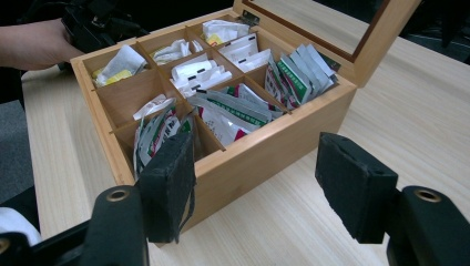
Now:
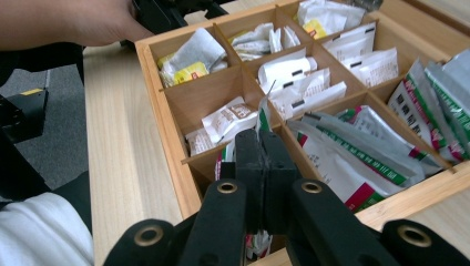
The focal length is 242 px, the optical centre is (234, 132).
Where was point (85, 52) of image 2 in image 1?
[24, 78]
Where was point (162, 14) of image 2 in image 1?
[93, 38]
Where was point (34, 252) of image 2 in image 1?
out of view
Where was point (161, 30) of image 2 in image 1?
[92, 50]
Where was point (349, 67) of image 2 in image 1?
[237, 63]
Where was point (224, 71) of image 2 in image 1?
[143, 73]
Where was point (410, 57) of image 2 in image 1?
[278, 53]
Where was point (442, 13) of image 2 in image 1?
[291, 24]
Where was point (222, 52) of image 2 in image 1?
[143, 61]
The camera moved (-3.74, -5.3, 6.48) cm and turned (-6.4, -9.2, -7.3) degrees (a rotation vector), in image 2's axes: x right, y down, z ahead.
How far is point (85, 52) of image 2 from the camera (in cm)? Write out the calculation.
In image 1: (24, 78)
Lens distortion: small
Corrected for the turn = (24, 78) rotated by (6.4, 9.2, 7.3) degrees = (88, 34)
Shift in y = 34 − 52 = -18 px
Pixels from centre = 34 − 132 = -98 px
Depth = (focal length × move down − pixels from centre × move ahead) / shift = (242 × (-5.3) − (-98) × 6.48) / (-18) = (-1282.6 − (-635.04)) / (-18) = -647.56 / (-18) = 36.0 cm
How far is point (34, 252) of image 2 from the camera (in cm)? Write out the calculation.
In image 1: out of view, so can't triangulate
Depth by eye ≈ 22.3 cm
